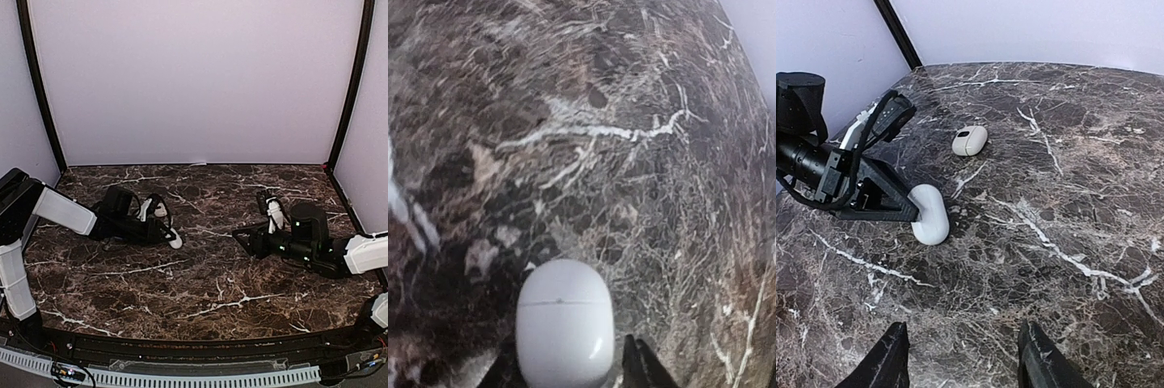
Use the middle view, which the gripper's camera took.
Question: Are the gripper fingertips closer than 40 mm to the closed white oval charging case near <566, 329>? Reply YES or NO.
Answer: YES

